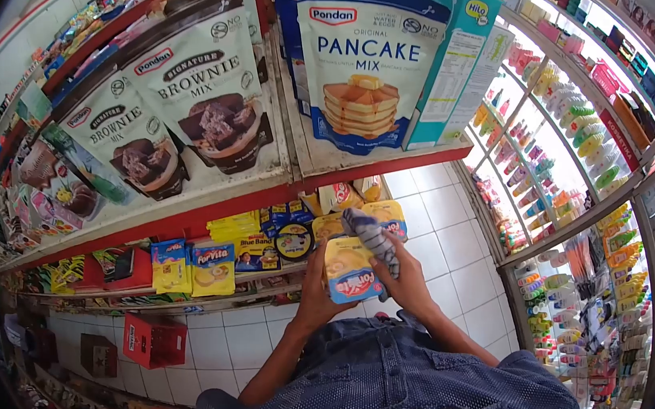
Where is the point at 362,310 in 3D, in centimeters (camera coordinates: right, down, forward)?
(20.2, 62.5, 135.2)

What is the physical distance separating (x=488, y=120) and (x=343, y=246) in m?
1.41

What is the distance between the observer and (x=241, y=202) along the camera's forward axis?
0.29 metres

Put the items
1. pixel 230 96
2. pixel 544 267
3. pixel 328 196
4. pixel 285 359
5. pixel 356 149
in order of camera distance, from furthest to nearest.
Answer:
pixel 544 267, pixel 328 196, pixel 285 359, pixel 356 149, pixel 230 96

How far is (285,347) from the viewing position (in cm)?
38.6

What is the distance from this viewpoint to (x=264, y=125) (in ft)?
0.87

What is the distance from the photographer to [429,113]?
0.22 m

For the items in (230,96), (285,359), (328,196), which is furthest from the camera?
(328,196)

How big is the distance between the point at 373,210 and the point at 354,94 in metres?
0.44

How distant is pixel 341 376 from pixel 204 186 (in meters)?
0.28

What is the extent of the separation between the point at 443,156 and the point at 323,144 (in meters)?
0.15

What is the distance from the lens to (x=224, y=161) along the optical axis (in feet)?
0.83

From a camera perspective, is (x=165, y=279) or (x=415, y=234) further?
(x=415, y=234)

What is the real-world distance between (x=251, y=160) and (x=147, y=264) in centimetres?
59.0

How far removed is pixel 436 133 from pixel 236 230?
21.06 inches

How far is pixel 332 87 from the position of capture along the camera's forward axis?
8.32 inches

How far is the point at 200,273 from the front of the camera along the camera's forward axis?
609 millimetres

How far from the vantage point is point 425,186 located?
1669 millimetres

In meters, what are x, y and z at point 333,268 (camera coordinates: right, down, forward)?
(0.010, 0.105, 0.398)

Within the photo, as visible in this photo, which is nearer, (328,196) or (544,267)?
(328,196)

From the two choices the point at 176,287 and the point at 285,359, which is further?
the point at 176,287

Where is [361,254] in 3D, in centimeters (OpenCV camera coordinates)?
(6.0, 8.9, 43.1)

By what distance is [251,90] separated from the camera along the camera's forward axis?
21.7 centimetres
